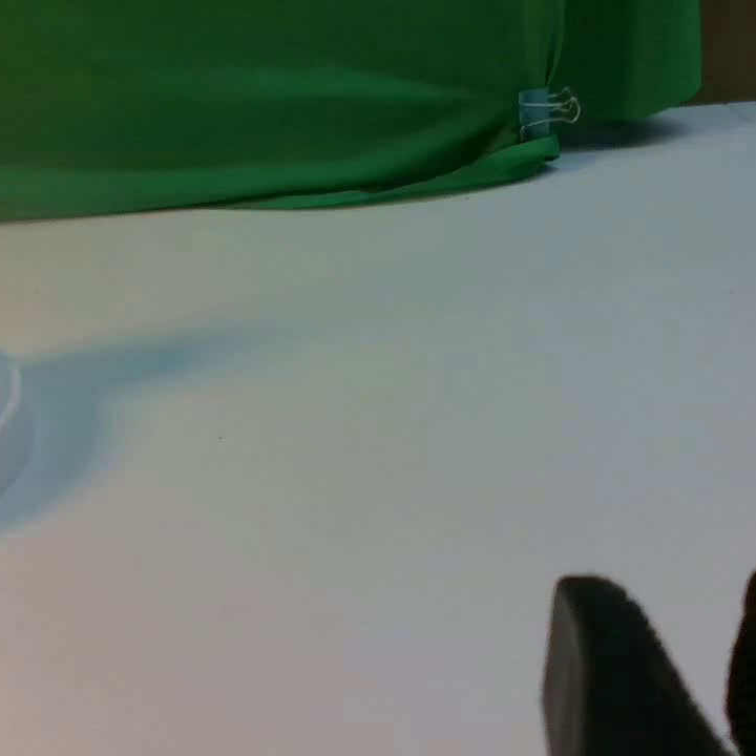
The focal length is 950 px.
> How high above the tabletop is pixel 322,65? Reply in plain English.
Its height is 0.088 m.
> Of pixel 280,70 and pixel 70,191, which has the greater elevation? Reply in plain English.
It's pixel 280,70.
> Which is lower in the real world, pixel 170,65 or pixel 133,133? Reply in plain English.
It's pixel 133,133.
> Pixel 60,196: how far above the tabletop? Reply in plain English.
Its height is 0.019 m.
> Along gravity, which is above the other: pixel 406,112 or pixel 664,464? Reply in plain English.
Pixel 406,112 is higher.
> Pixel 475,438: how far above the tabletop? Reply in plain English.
Its height is 0.000 m.
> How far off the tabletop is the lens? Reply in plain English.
It's 0.247 m up.
